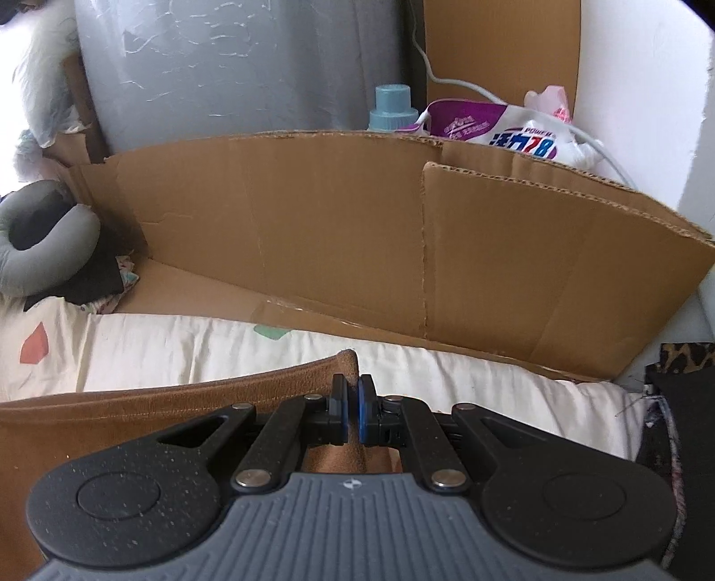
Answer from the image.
farther item, pixel [564, 70] vs pixel [534, 270]:
Pixel [564, 70].
farther item, pixel [284, 275] vs pixel [633, 267]:
Pixel [284, 275].
farther item, pixel [153, 115] vs pixel [142, 268]:
Pixel [142, 268].
pixel [241, 253] range from camera:
0.41 m.
3D distance between pixel [142, 268] and pixel [284, 275]:
0.34 m.
line length pixel [241, 253] to pixel [534, 270]:
0.34 m.
Euclidean pixel [153, 115]–pixel [633, 267]:
0.55 m.
